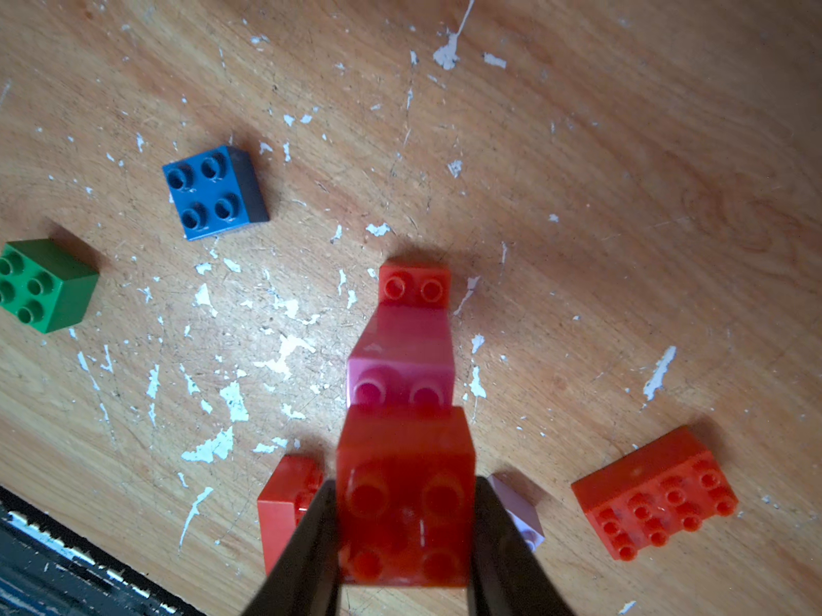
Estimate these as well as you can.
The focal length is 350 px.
Question: Length of the red studded plastic brick located at (650, 497)?
Answer: Maybe 6.2 cm.

Question: Check whether the blue brick located at (211, 180) measures more than 7 cm from side to side.
Answer: No

Question: How far does the blue brick located at (211, 180) lie from the point of view of this shot?
Answer: Approximately 15.0 cm.

Question: Say how far the green brick located at (43, 285) is from the red studded plastic brick located at (650, 497).
Answer: It comes to 30.6 cm.

Question: What is the depth value of the red studded plastic brick located at (650, 497)?
Answer: Looks like 16.7 cm.

